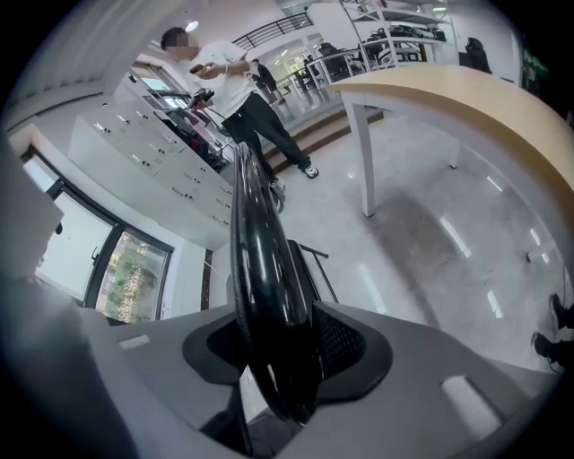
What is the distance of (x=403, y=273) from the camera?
59.1 centimetres

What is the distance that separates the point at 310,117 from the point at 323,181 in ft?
4.237

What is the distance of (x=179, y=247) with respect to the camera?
4.059ft

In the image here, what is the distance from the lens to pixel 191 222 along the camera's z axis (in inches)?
47.00

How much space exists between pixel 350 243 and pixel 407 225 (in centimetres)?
38.5

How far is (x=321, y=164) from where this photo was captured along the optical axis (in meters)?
1.312

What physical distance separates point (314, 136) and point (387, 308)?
1.848m

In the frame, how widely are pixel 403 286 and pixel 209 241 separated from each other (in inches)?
69.32

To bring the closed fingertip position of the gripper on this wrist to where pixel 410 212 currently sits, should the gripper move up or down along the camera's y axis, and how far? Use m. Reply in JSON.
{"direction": "up", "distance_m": 0.186}

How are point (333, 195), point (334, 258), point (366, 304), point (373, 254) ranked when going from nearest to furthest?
point (366, 304) < point (373, 254) < point (334, 258) < point (333, 195)

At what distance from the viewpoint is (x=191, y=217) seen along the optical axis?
45.34 inches

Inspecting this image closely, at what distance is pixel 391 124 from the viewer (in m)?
1.092

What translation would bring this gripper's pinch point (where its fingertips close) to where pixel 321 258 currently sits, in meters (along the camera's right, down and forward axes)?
(0.230, 0.112, 0.764)

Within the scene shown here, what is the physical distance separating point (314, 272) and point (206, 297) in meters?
1.122

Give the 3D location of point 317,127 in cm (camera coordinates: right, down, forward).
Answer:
(38.4, -138.0, 148.9)

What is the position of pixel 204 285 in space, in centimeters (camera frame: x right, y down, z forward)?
(-85.7, 54.0, 123.6)

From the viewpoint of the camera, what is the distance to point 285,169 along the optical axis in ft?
5.182

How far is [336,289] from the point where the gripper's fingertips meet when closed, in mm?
748

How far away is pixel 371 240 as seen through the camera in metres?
0.760

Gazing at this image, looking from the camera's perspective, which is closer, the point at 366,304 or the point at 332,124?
the point at 366,304

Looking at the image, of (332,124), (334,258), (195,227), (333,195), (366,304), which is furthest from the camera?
(332,124)

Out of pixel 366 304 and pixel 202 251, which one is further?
pixel 202 251

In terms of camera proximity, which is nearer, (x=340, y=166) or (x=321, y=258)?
(x=321, y=258)

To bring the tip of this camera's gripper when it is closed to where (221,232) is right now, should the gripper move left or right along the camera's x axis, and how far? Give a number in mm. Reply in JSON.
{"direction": "left", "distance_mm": 713}

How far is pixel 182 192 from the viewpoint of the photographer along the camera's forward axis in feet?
3.100

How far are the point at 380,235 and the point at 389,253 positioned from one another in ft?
0.410

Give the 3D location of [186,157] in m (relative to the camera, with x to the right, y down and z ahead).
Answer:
(-0.955, -0.726, 1.018)
